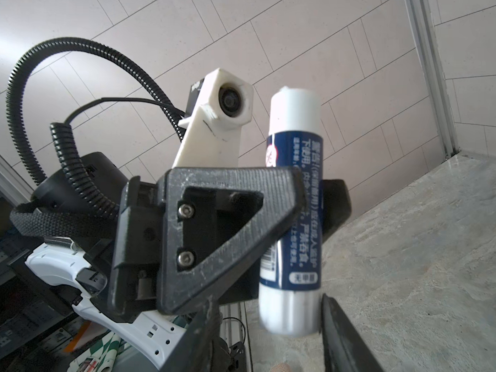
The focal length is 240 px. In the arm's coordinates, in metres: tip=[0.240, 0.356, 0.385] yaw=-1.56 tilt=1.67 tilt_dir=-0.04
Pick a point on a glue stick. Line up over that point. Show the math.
Glue stick: at (292, 260)
Where the gripper would land: (266, 313)
Gap right in the image ≈ 0.019 m
Gap up in the image ≈ 0.000 m
Image right, in the arm's axes = (cos(yaw), sin(yaw)) = (cos(-1.56), sin(-1.56)) = (0.011, -1.000)
Image up, in the arm's axes = (-sin(yaw), cos(yaw)) = (1.000, 0.011)
Move = gap right × image right + gap up × image up = 0.019 × (0.011, -1.000) + 0.000 × (1.000, 0.011) = (0.000, -0.019) m
Target = tip + move = (0.240, 0.356) + (0.000, -0.019) = (0.240, 0.337) m
Distance to move = √(0.000² + (-0.019)²) = 0.019 m
Lined up before the move (within 0.02 m)? 0.019 < 0.02, so yes
